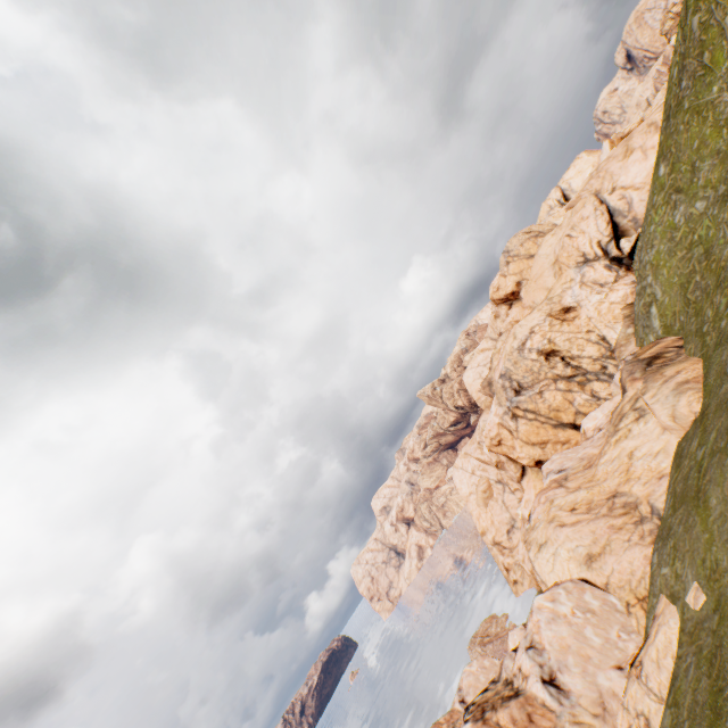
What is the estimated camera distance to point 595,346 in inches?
1705

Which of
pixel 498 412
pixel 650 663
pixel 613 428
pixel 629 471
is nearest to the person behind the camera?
pixel 650 663

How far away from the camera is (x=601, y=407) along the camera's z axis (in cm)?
3553

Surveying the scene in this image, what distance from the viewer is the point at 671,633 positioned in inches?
568

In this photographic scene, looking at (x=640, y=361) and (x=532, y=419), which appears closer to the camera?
(x=640, y=361)

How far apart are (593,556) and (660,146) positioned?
116ft

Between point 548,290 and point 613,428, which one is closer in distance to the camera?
point 613,428

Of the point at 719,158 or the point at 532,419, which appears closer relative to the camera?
the point at 719,158

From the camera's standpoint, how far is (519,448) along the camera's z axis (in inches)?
1967

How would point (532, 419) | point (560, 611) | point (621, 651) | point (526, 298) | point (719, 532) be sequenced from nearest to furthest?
point (719, 532), point (621, 651), point (560, 611), point (532, 419), point (526, 298)

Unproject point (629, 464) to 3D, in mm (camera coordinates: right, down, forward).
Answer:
(17570, 6659, 24078)

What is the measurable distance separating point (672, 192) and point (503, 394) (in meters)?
27.9

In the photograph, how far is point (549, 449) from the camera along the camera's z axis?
4719cm

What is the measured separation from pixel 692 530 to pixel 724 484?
300cm

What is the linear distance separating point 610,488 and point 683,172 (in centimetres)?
2538

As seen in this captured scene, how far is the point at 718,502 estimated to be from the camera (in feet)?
44.8

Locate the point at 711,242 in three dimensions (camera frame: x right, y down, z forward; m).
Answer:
(23.79, -8.29, 24.92)

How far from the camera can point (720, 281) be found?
22750 millimetres

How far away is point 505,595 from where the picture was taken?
6612 cm

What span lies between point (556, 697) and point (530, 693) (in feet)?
3.62

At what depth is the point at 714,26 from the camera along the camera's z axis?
984 inches

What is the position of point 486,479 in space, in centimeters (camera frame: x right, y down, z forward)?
(2375, 2242, 7069)

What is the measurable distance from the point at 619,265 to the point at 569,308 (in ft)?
23.1
